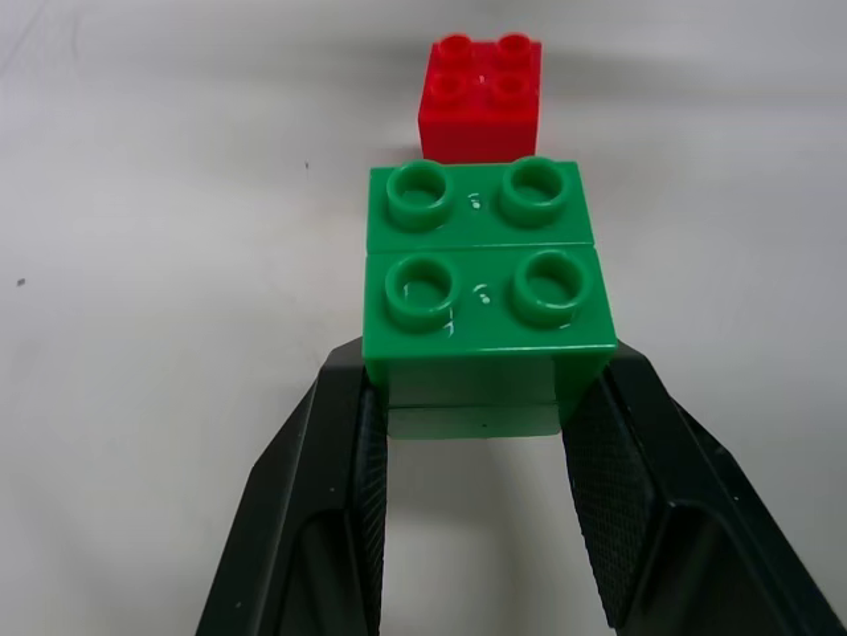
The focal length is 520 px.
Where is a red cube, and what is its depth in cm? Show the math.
Location: (478, 115)
Opposite edges: (422, 98), (539, 98)
Apparent size = 539 − 422 = 117 px
True size ≈ 3.0 cm
Distance = focal length × true size ÷ apparent size = 520 × 3.0 ÷ 117 = 13.3 cm
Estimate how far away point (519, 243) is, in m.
0.080
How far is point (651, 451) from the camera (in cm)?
6.2
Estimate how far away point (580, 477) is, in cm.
8.6
